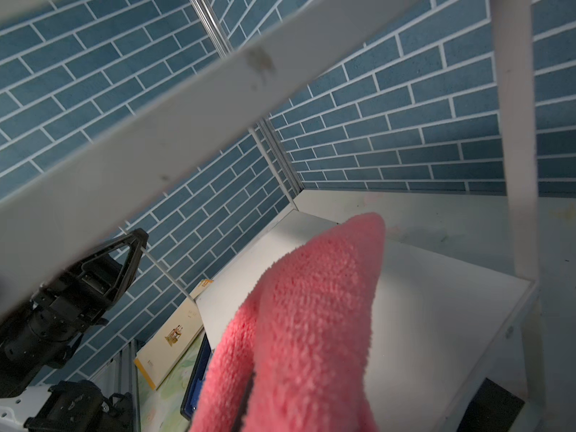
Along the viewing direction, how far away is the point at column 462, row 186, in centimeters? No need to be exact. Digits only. 53
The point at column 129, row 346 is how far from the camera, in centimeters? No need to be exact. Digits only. 67
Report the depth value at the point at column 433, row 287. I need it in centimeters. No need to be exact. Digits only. 19
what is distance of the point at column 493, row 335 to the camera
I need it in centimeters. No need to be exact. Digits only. 15
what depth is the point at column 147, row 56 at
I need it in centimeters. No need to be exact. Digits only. 66
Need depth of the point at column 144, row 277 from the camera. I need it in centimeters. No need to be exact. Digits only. 70
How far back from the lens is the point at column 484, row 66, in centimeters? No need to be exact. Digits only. 39
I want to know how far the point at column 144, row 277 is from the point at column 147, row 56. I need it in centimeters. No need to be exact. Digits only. 59
